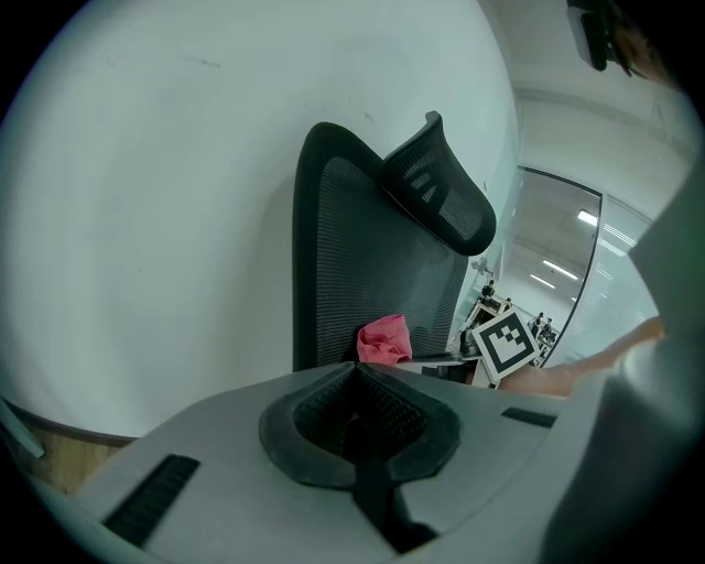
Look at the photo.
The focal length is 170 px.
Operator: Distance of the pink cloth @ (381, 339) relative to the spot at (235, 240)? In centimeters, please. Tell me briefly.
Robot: Measured in 3D, the distance from the spot at (235, 240) to the pink cloth @ (381, 339) is 25.4 cm.
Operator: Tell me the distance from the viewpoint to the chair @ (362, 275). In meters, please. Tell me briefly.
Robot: In this image, the depth of the chair @ (362, 275) is roughly 0.246 m.
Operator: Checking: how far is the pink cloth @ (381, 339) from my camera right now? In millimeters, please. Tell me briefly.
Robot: The camera is separated from the pink cloth @ (381, 339) by 227 mm.
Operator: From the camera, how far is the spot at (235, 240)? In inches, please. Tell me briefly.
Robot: The spot at (235, 240) sits 8.1 in from the camera.
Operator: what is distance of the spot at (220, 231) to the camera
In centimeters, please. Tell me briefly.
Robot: From the viewpoint of this photo, the spot at (220, 231) is 18.9 cm away.
